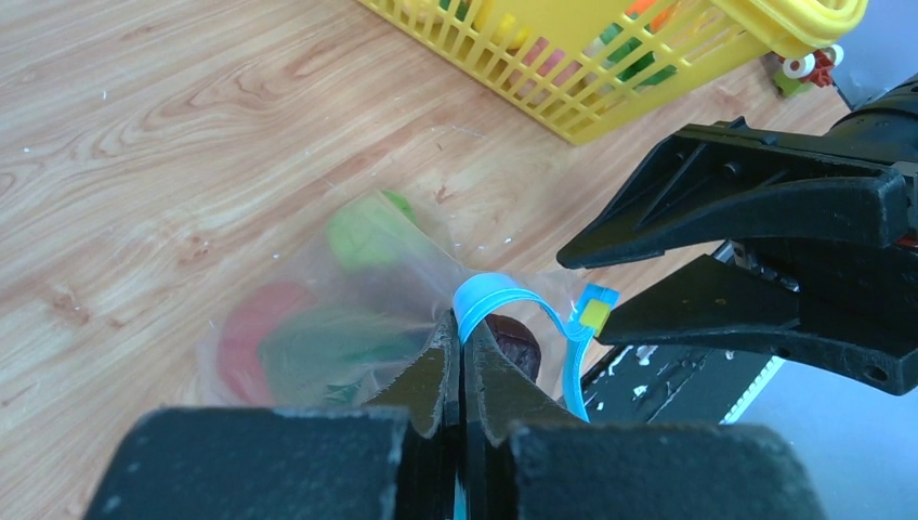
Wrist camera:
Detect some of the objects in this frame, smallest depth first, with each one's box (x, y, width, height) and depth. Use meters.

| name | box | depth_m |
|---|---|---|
| green toy | [587, 14, 90, 81] | 0.312 |
| red toy | [217, 283, 99, 122] | 0.345 |
| yellow plastic basket | [358, 0, 509, 144] | 0.345 |
| green toy | [258, 306, 166, 100] | 0.348 |
| green toy | [325, 192, 97, 79] | 0.381 |
| red toy | [775, 44, 68, 51] | 0.505 |
| green toy | [773, 69, 42, 27] | 0.531 |

